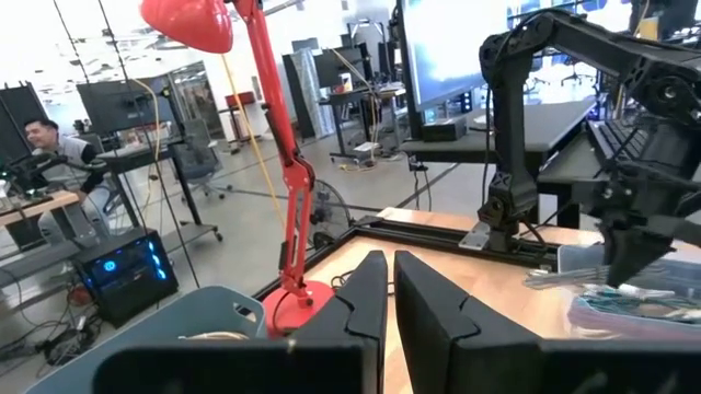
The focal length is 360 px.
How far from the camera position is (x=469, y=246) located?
2.451ft

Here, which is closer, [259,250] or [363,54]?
[259,250]

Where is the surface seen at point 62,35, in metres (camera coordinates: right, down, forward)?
(-3.619, -2.066, 4.377)

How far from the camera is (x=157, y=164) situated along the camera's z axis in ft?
9.268

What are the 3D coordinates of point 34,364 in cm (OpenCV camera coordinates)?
(-194.5, 100.0, 214.7)

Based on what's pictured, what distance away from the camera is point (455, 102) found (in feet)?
4.157

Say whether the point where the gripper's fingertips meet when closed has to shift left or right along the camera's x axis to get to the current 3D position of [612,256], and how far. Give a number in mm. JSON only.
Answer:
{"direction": "right", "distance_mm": 318}

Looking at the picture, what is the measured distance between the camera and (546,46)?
1.637 ft

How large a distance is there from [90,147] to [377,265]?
3907 mm

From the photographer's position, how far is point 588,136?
1.116m

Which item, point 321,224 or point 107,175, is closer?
point 321,224

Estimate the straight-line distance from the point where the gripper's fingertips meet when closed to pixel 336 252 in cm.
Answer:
76.7

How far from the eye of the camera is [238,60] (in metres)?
6.017

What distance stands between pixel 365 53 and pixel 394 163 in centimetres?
172.4

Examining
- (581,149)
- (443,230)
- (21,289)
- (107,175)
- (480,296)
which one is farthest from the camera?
(107,175)

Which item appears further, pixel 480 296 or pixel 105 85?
pixel 105 85

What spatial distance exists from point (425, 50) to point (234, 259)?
7.986ft

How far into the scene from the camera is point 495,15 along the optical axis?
4.362 ft

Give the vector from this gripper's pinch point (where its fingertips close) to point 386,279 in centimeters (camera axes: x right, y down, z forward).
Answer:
(-0.2, 0.0, -2.3)

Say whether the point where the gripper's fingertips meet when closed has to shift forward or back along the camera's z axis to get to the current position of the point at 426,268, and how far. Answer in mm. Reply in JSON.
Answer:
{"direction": "back", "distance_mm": 19}

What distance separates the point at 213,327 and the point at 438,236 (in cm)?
51.5

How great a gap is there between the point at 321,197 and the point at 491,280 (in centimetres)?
202.5

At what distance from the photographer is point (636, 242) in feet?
1.344

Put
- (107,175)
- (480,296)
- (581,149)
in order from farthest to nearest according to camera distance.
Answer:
1. (107,175)
2. (581,149)
3. (480,296)

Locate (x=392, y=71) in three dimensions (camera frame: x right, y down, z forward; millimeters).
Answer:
(590, -1945, 5317)

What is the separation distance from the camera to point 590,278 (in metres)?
0.521

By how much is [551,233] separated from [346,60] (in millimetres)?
4577
